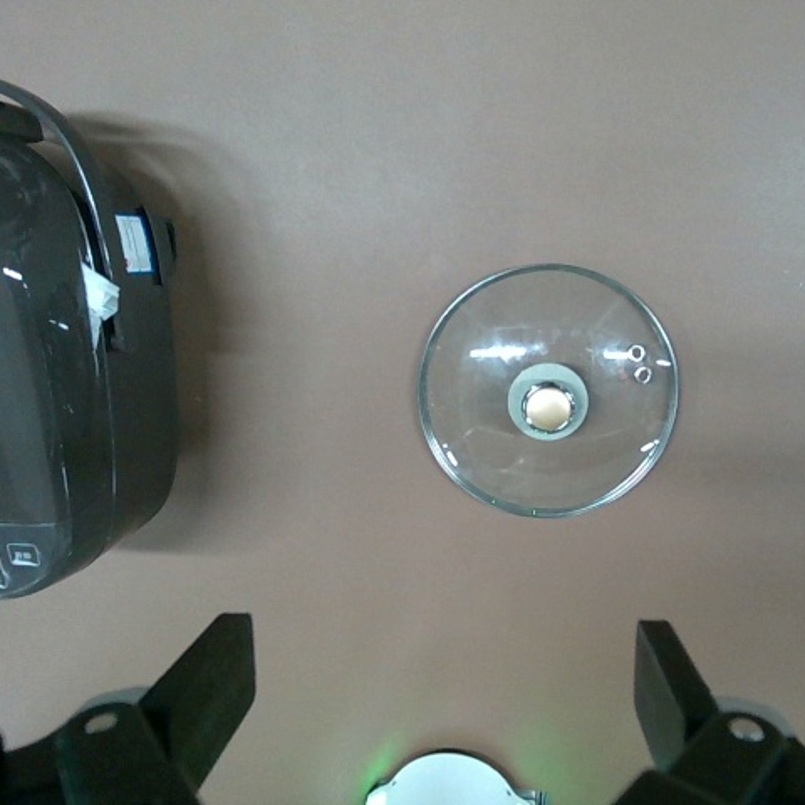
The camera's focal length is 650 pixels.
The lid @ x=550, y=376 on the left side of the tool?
no
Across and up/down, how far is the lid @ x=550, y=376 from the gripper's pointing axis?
Right 66 mm; up 55 mm.
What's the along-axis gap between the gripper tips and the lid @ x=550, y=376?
Approx. 410 mm.
